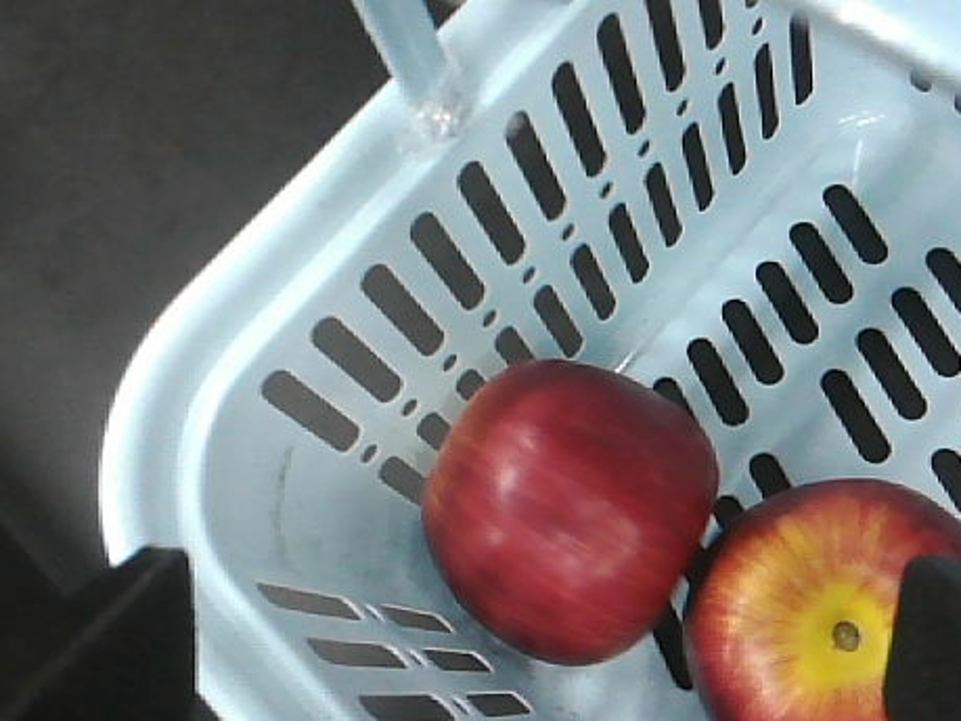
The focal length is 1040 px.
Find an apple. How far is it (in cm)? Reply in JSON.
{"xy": [568, 491], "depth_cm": 26.8}
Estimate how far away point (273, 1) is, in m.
0.465
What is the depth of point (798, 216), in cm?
35.9
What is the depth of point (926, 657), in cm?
10.5
